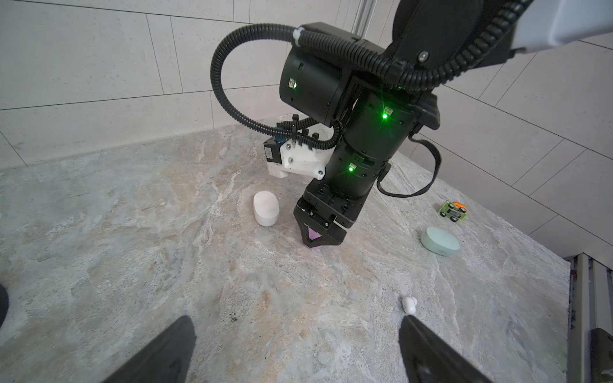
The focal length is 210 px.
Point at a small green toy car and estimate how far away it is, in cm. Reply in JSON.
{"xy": [452, 209], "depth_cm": 44.2}
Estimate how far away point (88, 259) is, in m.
0.251
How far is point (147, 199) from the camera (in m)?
0.322
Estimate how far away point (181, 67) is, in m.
0.432
